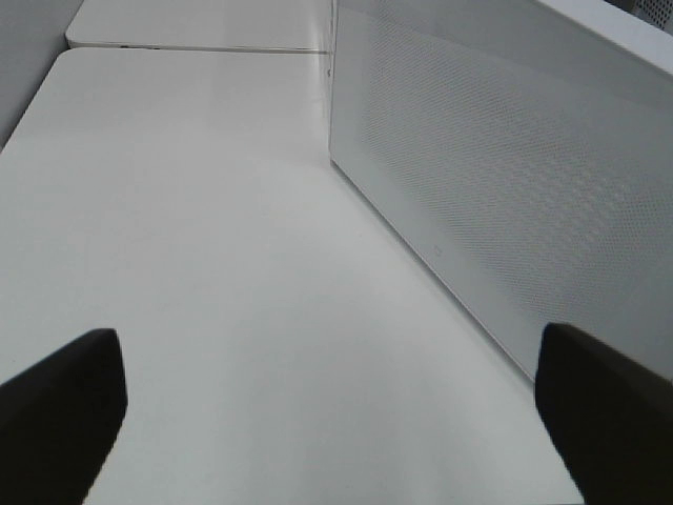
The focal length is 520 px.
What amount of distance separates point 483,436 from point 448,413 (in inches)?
1.00

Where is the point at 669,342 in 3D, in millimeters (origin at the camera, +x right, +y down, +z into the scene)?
(163, 55, 255)

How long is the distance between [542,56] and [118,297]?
34.8 centimetres

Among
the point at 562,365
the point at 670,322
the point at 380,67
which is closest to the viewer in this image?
the point at 562,365

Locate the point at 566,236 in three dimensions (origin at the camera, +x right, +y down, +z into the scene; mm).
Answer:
(128, 4, 290)

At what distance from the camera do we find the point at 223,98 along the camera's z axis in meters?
0.605

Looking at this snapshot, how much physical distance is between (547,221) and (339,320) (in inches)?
6.98

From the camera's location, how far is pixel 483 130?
0.319 meters

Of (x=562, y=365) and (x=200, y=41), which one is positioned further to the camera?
(x=200, y=41)

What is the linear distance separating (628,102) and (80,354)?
232 mm

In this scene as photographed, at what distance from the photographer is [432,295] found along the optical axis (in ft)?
1.391

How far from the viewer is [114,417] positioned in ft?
0.376

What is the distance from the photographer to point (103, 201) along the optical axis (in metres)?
0.492

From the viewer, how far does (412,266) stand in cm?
44.3

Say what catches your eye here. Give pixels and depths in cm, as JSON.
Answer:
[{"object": "microwave door", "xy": [505, 189], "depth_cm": 32.0}]

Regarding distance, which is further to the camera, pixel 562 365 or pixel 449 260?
pixel 449 260

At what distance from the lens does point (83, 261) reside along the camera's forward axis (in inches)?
17.45

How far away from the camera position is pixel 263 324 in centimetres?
40.4
